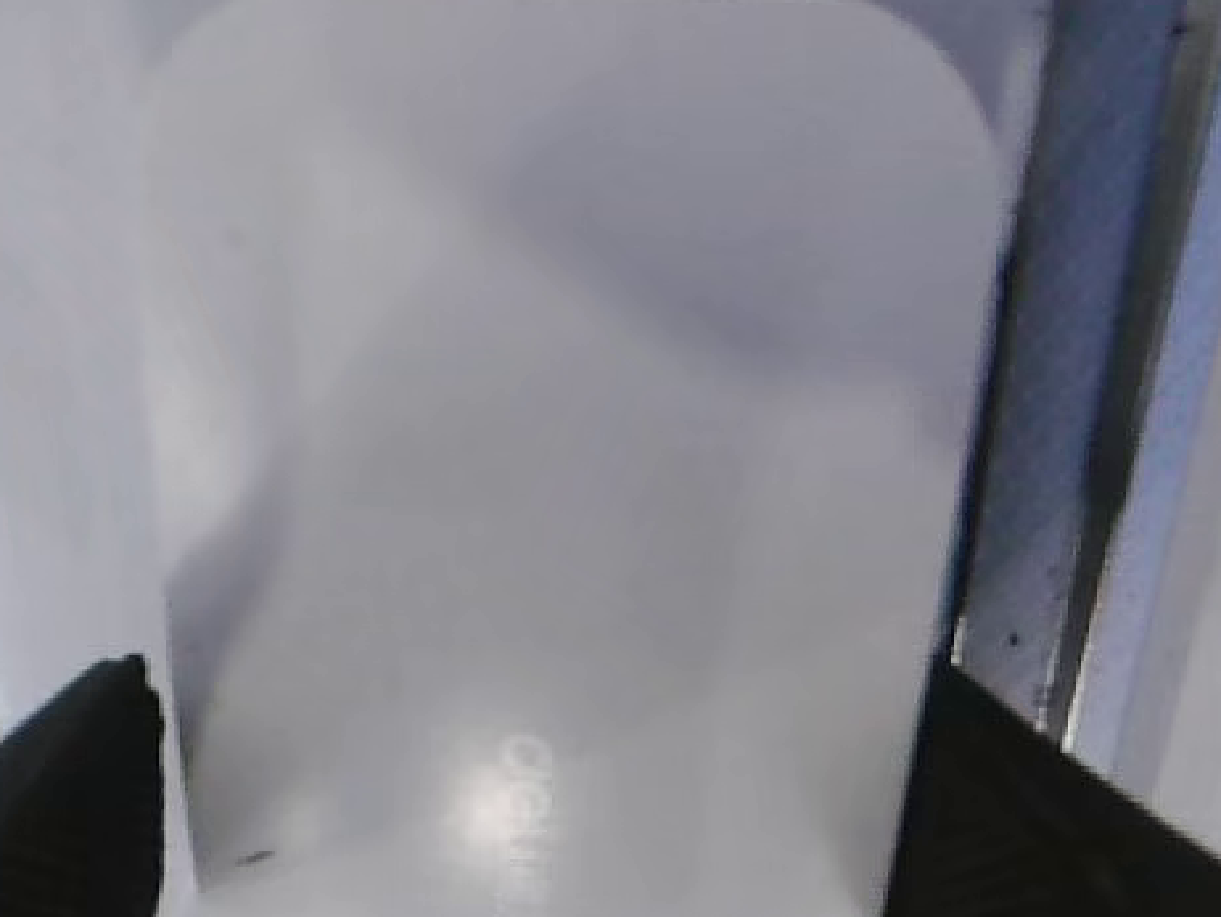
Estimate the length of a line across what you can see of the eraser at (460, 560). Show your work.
Physical size ≈ 5.9 cm
Opposite edges: (178, 560), (947, 560)
Size in the image = 947 - 178 = 769 px
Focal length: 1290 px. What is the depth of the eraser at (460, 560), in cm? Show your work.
Distance = focal length × physical size / size in the image = 1290 × 5.9 / 769 = 9.9 cm
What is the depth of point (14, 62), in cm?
12.5
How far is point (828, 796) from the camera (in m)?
0.11
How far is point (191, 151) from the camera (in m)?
0.09
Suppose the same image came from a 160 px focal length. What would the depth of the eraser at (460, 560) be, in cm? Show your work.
Distance = focal length × physical size / size in the image = 160 × 5.9 / 769 = 1.2 cm
